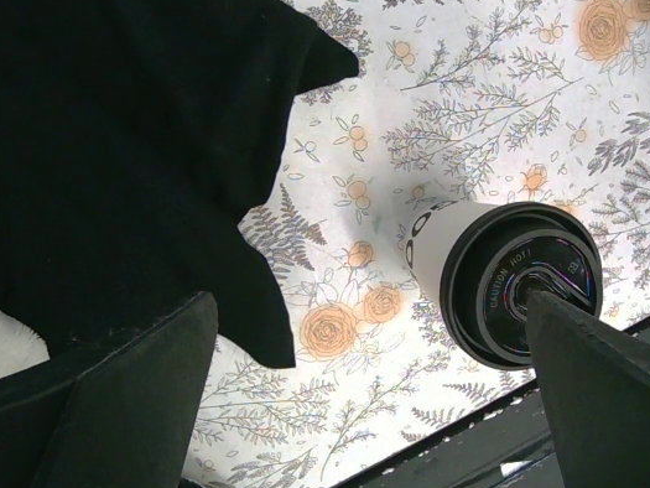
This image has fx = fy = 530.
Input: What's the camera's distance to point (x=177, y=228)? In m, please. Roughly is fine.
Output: Roughly 0.30 m from the viewpoint.
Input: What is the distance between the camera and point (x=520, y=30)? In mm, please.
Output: Close to 348 mm.
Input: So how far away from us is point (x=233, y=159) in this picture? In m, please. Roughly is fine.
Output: Around 0.29 m.
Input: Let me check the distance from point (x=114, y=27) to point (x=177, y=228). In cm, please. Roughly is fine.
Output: ~11 cm
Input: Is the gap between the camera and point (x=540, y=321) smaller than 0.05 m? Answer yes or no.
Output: no
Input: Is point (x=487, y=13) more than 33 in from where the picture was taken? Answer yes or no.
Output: no
